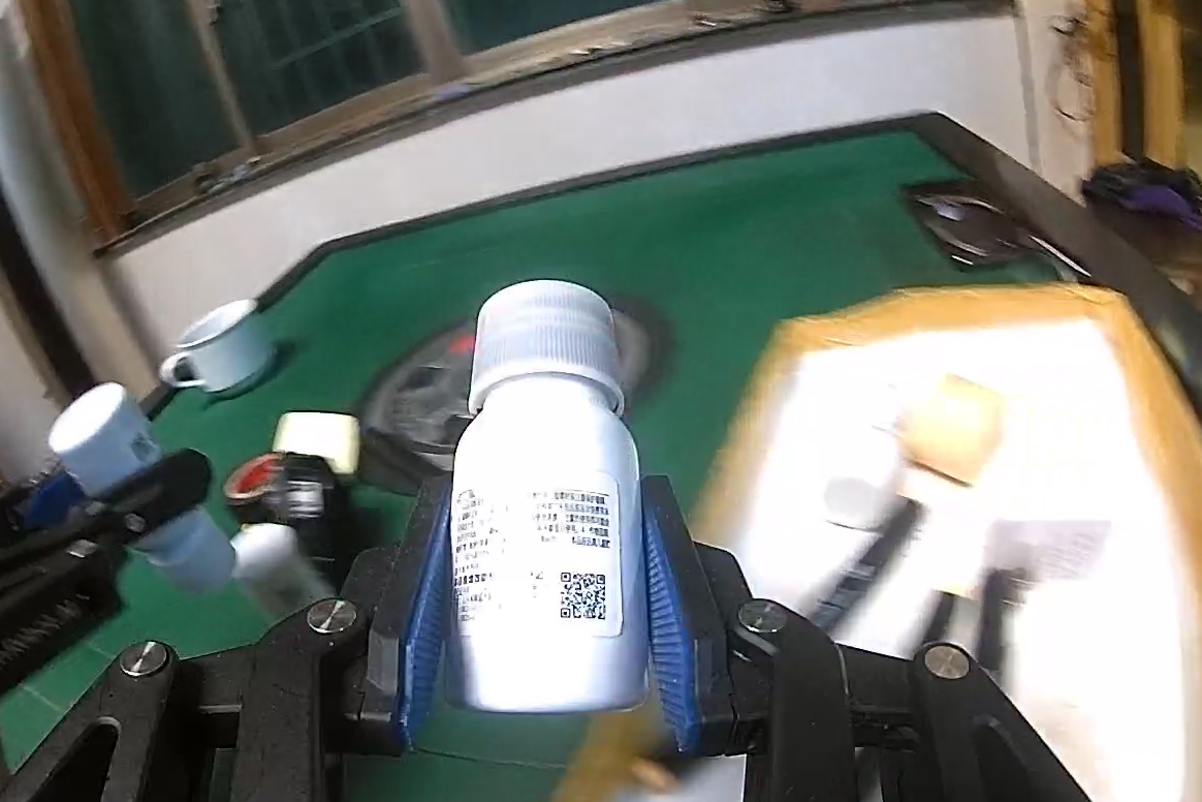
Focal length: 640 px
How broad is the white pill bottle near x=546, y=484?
31 mm
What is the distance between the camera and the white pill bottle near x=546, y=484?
97 mm
